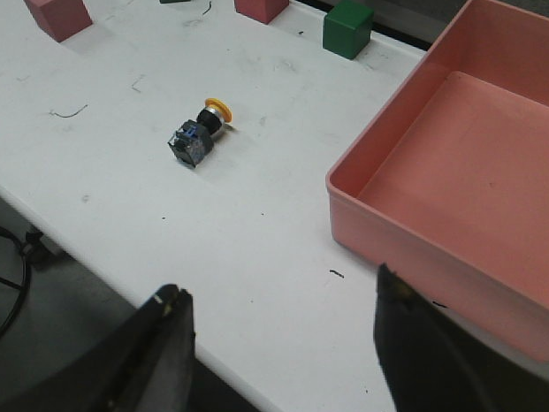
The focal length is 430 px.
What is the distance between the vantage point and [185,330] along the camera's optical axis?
10.9 centimetres

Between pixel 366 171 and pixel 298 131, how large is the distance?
0.116 m

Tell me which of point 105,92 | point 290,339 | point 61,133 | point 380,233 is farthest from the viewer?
point 105,92

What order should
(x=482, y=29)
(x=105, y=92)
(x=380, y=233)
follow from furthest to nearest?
1. (x=105, y=92)
2. (x=482, y=29)
3. (x=380, y=233)

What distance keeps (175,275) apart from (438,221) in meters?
0.271

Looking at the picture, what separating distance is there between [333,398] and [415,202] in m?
0.211

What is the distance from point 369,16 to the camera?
0.556 meters

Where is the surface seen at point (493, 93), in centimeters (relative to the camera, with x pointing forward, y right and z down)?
(53.5, 26.8, -13.8)

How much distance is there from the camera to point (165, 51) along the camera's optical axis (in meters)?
0.614

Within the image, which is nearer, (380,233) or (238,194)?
(380,233)

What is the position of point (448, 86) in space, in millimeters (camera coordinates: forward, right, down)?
(544, 217, -150)

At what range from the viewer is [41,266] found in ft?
4.051

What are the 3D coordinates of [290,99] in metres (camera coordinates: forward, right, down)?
(0.555, 0.020, -0.137)

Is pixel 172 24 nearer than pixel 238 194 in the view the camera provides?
No

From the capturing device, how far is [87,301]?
1.177m

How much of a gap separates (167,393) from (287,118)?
470 mm

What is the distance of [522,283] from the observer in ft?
1.346

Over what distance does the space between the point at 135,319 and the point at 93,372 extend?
1.9 centimetres

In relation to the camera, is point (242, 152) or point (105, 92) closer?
point (242, 152)

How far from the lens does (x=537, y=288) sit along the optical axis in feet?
1.337

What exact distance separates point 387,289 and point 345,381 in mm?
306

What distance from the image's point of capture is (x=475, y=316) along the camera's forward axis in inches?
14.91

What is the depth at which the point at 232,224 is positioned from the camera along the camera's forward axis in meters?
0.464
